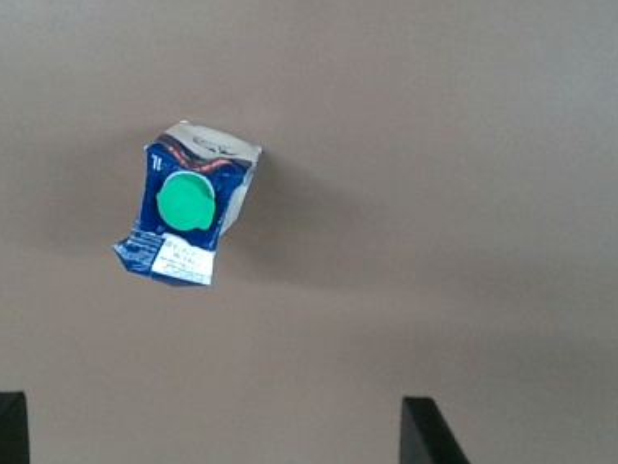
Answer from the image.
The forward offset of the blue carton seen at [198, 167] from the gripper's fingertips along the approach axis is nine inches.
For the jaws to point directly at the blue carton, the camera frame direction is up.
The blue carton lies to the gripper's left.
